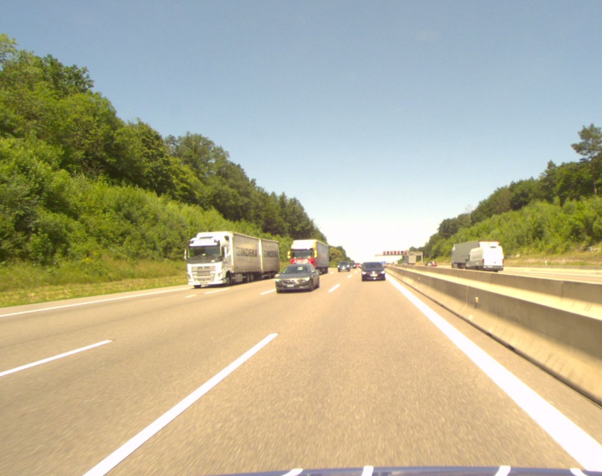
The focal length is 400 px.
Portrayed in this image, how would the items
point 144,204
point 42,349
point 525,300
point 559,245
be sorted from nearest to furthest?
point 42,349 < point 525,300 < point 144,204 < point 559,245

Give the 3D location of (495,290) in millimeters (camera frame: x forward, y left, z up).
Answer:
(14241, -7477, -2003)

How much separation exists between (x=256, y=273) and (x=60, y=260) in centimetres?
1460

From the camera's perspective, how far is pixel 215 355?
7.69m

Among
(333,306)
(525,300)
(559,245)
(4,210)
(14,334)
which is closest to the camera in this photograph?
(525,300)

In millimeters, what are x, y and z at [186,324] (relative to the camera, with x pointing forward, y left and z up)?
(12017, 3090, -2492)

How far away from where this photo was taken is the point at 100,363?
7.75 meters

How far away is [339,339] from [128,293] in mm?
23479

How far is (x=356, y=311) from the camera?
12723mm

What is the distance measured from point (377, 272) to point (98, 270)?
2062 cm

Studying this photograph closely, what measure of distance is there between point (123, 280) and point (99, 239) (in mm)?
6242

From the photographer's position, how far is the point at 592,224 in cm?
5764

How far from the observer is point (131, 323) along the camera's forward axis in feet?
42.4

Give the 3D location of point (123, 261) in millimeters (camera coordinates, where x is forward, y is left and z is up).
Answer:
(38147, 14705, -2200)

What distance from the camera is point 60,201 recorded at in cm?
3803

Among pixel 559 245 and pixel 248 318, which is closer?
pixel 248 318

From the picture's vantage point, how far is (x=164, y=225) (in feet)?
154

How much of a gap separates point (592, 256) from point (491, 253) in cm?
2896

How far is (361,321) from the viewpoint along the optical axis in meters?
10.6

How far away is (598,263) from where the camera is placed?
1812 inches

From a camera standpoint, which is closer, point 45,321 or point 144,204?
point 45,321

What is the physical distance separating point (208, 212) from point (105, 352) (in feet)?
238
